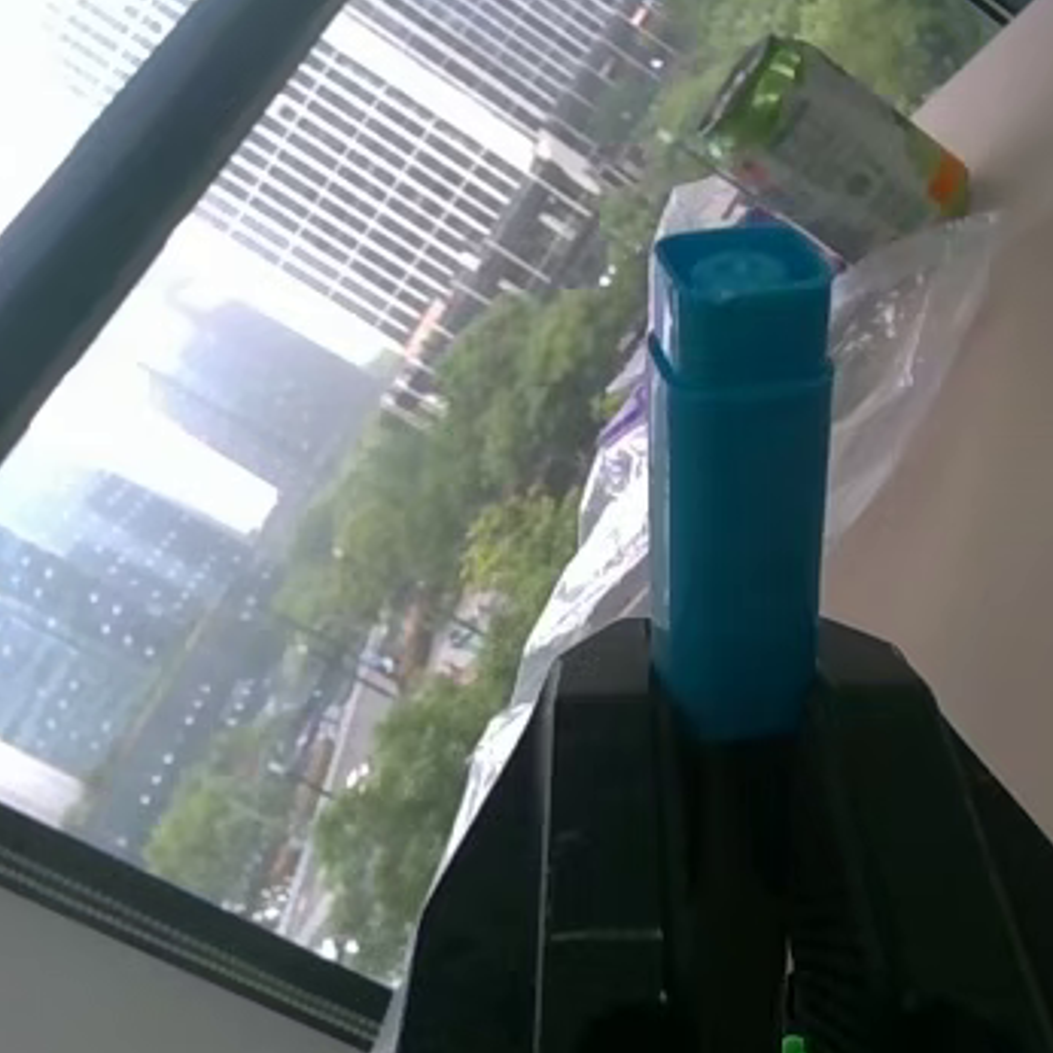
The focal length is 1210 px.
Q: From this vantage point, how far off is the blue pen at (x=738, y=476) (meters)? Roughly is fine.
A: I'd say 0.07 meters.
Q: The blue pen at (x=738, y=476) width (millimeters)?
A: About 11 millimeters, judging by the image.
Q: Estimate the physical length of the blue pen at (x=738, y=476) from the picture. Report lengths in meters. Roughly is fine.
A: Somewhere around 0.03 meters.
